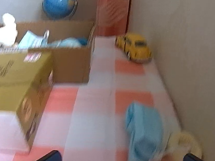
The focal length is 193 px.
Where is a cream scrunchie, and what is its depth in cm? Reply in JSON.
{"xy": [186, 141], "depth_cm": 20.1}
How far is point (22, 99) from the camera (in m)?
0.164
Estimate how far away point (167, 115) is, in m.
0.255
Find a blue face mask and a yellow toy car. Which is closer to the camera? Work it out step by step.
Blue face mask: at (142, 133), depth ~ 17.5 cm
Yellow toy car: at (135, 47), depth ~ 36.8 cm
Depths: 17.5 < 36.8
Closer to the camera: blue face mask
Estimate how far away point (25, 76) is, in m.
0.191
